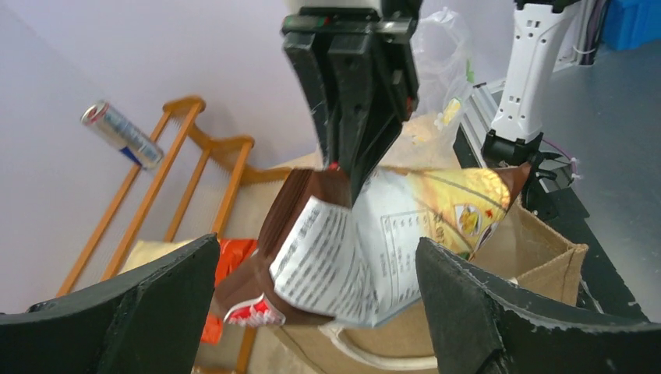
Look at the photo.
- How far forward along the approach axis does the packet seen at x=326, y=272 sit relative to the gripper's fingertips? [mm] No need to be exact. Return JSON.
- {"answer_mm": 19}
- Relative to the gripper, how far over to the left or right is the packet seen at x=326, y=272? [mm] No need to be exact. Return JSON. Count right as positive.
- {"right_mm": 3}
